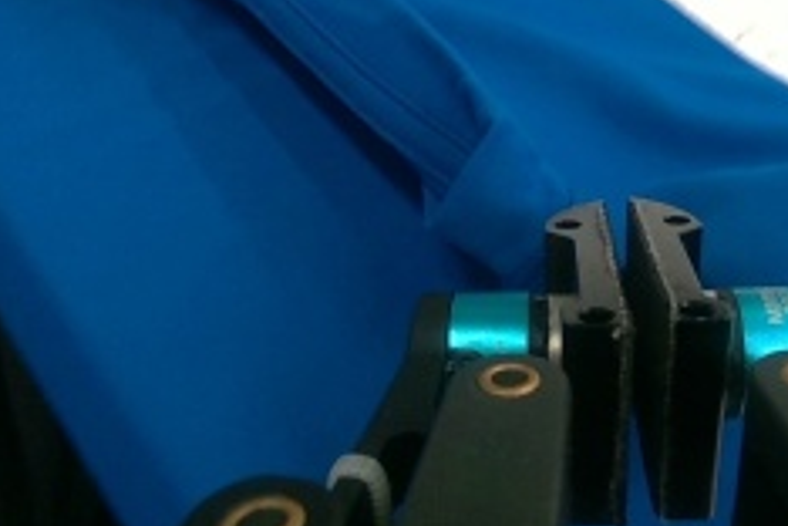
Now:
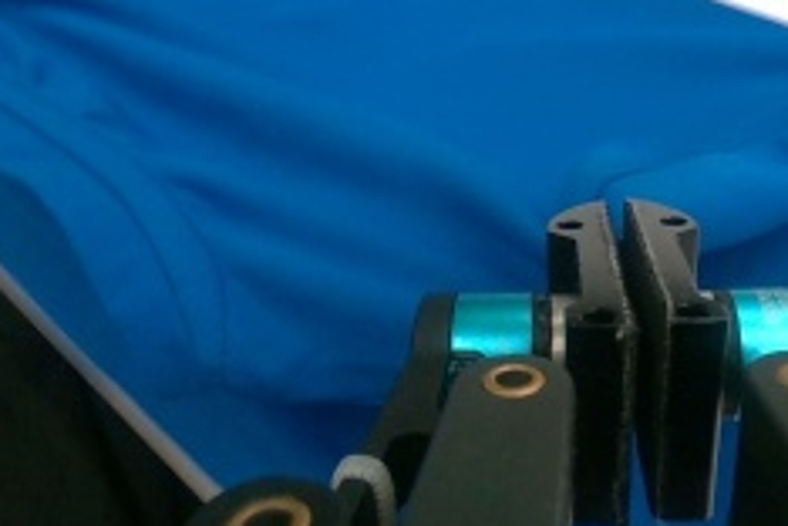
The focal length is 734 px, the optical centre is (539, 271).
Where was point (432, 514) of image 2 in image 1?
on the gripper
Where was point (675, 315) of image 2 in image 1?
on the gripper
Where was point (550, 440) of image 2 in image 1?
on the gripper
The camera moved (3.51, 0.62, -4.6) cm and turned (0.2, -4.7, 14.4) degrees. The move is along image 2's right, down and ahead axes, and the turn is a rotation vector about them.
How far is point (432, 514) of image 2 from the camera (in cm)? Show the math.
In image 1: it moves with the camera, so can't triangulate
Depth by eye ≈ 5.7 cm
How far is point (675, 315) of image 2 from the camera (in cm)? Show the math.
In image 1: it moves with the camera, so can't triangulate
Depth by eye ≈ 8.3 cm
